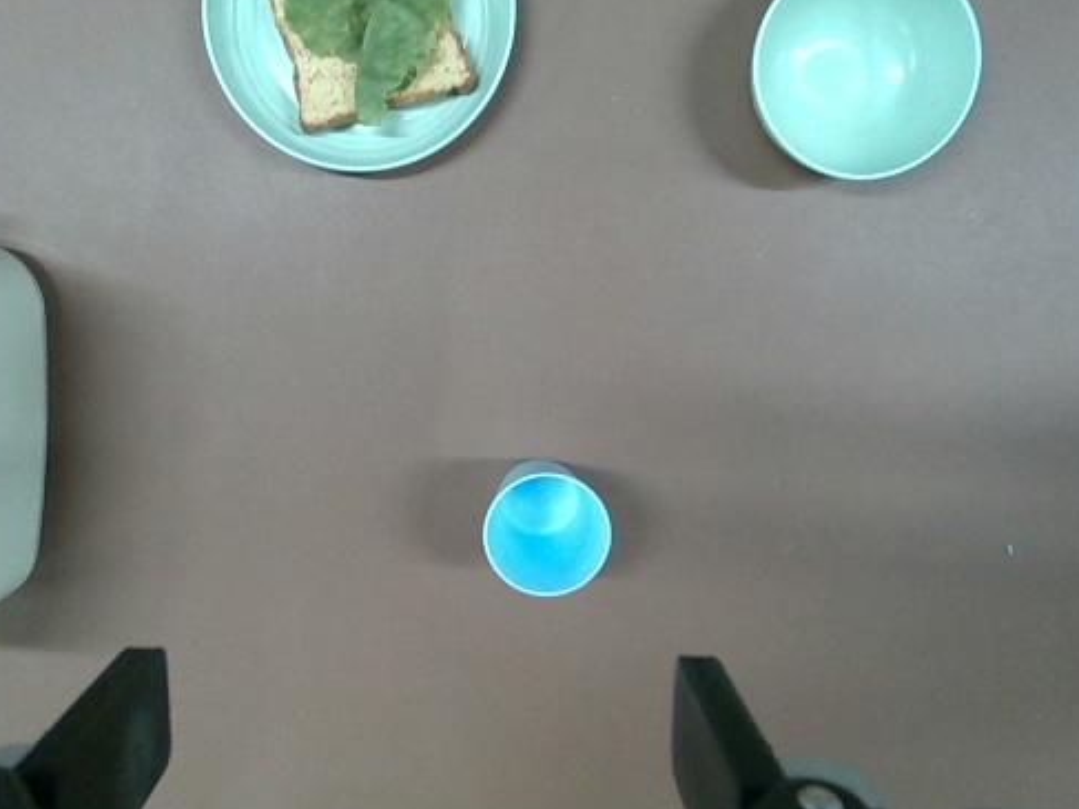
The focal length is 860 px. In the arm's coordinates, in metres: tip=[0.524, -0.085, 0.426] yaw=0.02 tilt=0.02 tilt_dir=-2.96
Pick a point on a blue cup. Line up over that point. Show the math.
Blue cup: at (546, 524)
Going straight down, the gripper lands at: (476, 410)
Error right in the picture ≈ 0.046 m
Error up in the picture ≈ -0.078 m
Picture right, in the arm's axes = (cos(yaw), sin(yaw)) = (cos(0.02), sin(0.02)) = (1.000, 0.020)
Picture up, in the arm's axes = (-sin(yaw), cos(yaw)) = (-0.020, 1.000)
Move = error right * picture right + error up * picture up = 0.046 * (1.000, 0.020) + (-0.078) * (-0.020, 1.000) = (0.048, -0.077) m
New position = tip + move = (0.524, -0.085) + (0.048, -0.077) = (0.572, -0.162) m
Distance to move = sqrt(0.048^2 + (-0.077)^2) = 0.091 m
Lined up before moving (within 0.02 m)? 0.091 >= 0.02, so no
